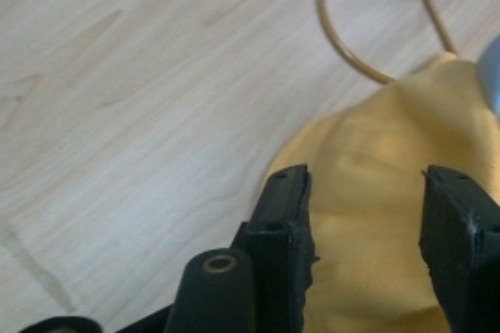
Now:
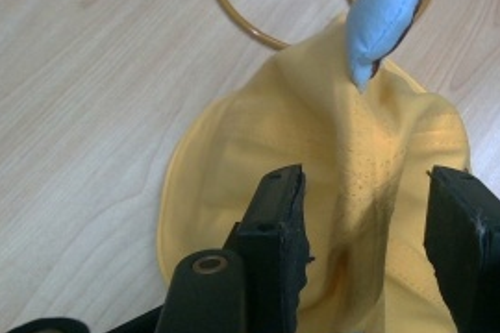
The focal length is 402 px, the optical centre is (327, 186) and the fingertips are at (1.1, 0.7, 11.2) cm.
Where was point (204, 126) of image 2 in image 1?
[306, 140]
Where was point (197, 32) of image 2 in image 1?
[303, 56]
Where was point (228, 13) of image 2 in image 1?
[333, 43]
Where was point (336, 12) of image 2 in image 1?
[432, 51]
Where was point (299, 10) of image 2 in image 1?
[397, 46]
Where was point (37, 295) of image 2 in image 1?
[134, 275]
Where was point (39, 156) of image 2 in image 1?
[152, 150]
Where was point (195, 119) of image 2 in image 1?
[294, 133]
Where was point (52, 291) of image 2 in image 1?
[148, 273]
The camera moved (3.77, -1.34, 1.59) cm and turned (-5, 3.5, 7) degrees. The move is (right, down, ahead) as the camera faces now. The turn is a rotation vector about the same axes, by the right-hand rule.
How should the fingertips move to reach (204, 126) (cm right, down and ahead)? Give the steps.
Same point in image 1: (306, 140)
Lens distortion: small
Without the rotation = (306, 140) rotated by (5, -3.5, -7) degrees = (273, 108)
Shift in x = 273 − 204 = 69 px
Pixels from centre = 273 − 327 = -54 px
Depth = (focal length × move right − pixels from centre × move ahead) / shift = (402 × 3.77 − (-54) × 1.59) / 69 = (1515.54 − (-85.86)) / 69 = 1601.4 / 69 = 23.2 cm
Right of the camera = (x − centre x) × depth / focal length = (204 − 327) × 23.2 / 402 = -7.1 cm
Down from the camera = (y − centre y) × depth / focal length = (126 − 186) × 23.2 / 402 = -3.5 cm
From the fingertips = (right, down, depth) − fingertips = (-7.1, -3.5, 23.2) − (1.1, 0.7, 11.2) = (-8.2, -4.2, 12.0) cm
Between the fingers? no
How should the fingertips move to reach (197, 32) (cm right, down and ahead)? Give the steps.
Same point in image 1: (303, 56)
Lens distortion: small
Without the rotation = (303, 56) rotated by (5, -3.5, -7) degrees = (259, 21)
Shift in x = 259 − 197 = 62 px
Pixels from centre = 259 − 327 = -68 px
Depth = (focal length × move right − pixels from centre × move ahead) / shift = (402 × 3.77 − (-68) × 1.59) / 62 = (1515.54 − (-108.12)) / 62 = 1623.66 / 62 = 26.2 cm
Right of the camera = (x − centre x) × depth / focal length = (197 − 327) × 26.2 / 402 = -8.5 cm
Down from the camera = (y − centre y) × depth / focal length = (32 − 186) × 26.2 / 402 = -10.0 cm
From the fingertips = (right, down, depth) − fingertips = (-8.5, -10.0, 26.2) − (1.1, 0.7, 11.2) = (-9.6, -10.7, 15.0) cm
Between the fingers? no
